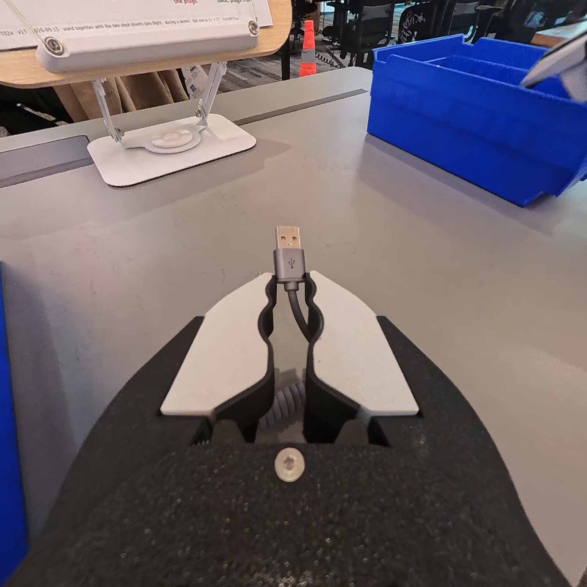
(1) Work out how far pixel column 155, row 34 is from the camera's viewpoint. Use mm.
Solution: Approx. 228 millimeters.
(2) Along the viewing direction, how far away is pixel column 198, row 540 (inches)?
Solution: Approx. 1.6 inches.
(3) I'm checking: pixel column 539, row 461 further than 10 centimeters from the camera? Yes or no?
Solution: Yes.
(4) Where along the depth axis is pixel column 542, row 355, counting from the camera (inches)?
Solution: Approx. 7.3 inches.
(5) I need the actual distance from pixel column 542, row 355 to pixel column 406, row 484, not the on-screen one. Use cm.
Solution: Approx. 21.8 centimeters.
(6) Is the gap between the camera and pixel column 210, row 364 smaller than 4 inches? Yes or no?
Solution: Yes.
